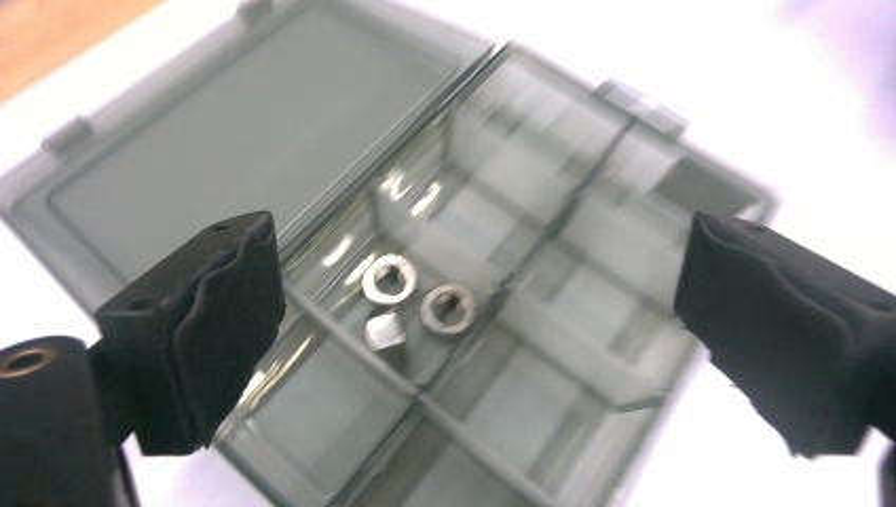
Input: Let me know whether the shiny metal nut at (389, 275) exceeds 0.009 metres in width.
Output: yes
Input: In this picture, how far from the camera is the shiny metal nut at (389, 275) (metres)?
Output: 0.196
